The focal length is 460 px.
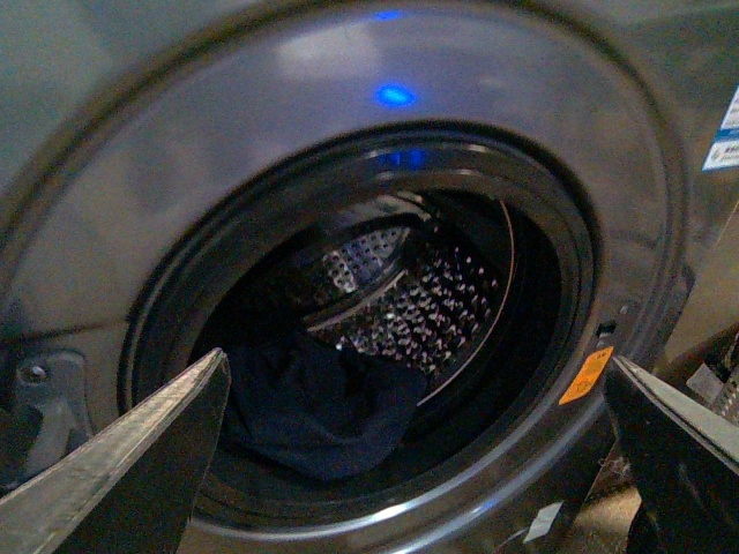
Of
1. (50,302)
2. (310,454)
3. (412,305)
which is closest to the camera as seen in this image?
(50,302)

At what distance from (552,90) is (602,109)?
0.042 m

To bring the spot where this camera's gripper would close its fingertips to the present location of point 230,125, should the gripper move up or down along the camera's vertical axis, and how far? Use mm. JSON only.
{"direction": "up", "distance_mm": 89}

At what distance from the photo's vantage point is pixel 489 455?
495mm

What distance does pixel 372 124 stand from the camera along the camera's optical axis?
0.228 m

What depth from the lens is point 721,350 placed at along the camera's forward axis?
1.567 ft

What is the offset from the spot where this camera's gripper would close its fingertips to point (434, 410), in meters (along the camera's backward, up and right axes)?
(-0.439, -0.130, 0.067)

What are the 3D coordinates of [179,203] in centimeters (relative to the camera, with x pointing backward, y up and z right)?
(-21.5, 3.7, -8.9)

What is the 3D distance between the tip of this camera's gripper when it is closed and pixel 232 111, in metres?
0.154

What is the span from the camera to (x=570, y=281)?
14.22 inches

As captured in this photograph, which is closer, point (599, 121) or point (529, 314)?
point (599, 121)

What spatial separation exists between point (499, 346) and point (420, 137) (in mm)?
332

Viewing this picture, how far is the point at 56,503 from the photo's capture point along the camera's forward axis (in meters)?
0.059

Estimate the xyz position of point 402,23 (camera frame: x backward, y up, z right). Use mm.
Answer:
(-204, 116, 15)

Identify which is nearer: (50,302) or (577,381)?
(50,302)

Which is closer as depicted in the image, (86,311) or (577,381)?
(86,311)

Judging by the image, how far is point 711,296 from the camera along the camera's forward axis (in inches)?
16.49

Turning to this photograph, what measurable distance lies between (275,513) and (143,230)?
29.2 cm

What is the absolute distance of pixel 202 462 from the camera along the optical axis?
8.9 cm

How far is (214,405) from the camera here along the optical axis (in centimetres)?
9.2

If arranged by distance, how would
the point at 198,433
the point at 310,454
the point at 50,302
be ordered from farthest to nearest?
the point at 310,454
the point at 50,302
the point at 198,433

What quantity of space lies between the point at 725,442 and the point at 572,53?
227 mm

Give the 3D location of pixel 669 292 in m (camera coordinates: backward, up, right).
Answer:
(-0.398, -0.008, 0.261)

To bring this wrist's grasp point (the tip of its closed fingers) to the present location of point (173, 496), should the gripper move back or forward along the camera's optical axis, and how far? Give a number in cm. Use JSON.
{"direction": "back", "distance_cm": 2.3}

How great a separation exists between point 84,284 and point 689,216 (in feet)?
1.331

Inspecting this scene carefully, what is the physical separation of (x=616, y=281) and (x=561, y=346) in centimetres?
8.0

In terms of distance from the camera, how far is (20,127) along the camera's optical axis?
17.3 centimetres
